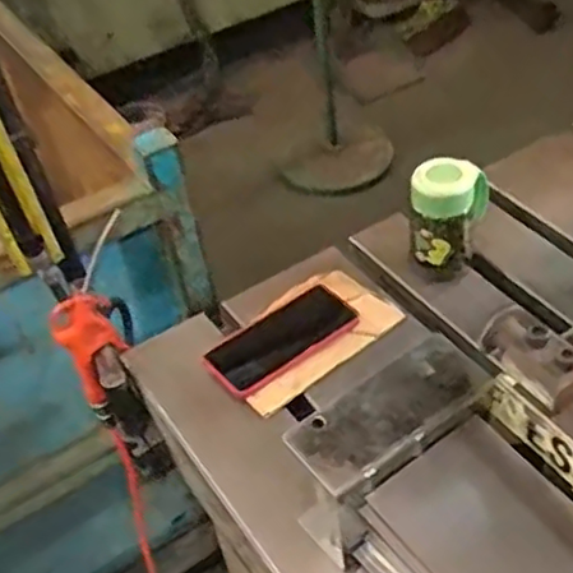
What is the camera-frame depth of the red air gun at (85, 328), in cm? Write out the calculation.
Opposite edges: (118, 209), (104, 422)
Actual size across the line of sight: about 23.2 cm
Size in pixels = sqrt((118 - 104)^2 + (422 - 209)^2) = 213 px
Focal length: about 780 px
Distance = focal length * actual size / size in pixels = 780 * 23.2 / 213 = 85.0 cm
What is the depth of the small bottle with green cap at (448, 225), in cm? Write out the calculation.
Opposite edges: (447, 157), (447, 279)
Actual size across the line of sight: about 13.4 cm
Size in pixels = 279 - 157 = 122 px
Distance = focal length * actual size / size in pixels = 780 * 13.4 / 122 = 85.7 cm
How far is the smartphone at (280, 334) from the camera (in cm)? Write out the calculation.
Opposite edges: (219, 381), (338, 296)
Actual size across the line of sight: about 15.5 cm
Size in pixels = sqrt((338 - 219)^2 + (381 - 296)^2) = 146 px
Distance = focal length * actual size / size in pixels = 780 * 15.5 / 146 = 82.8 cm
